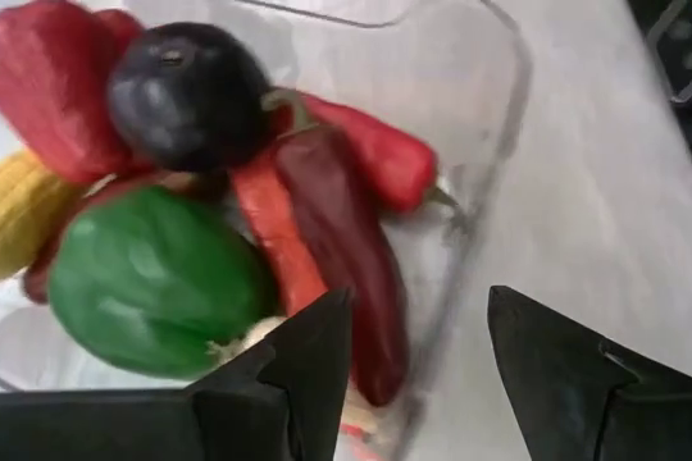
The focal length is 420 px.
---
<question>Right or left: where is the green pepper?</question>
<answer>left</answer>
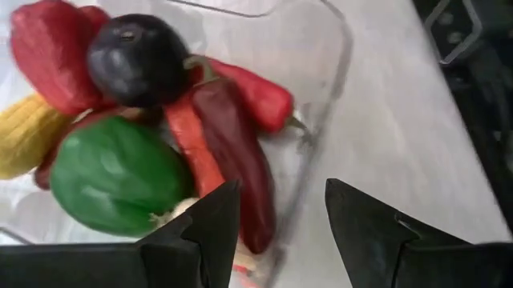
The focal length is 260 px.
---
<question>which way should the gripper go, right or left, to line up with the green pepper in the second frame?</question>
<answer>left</answer>
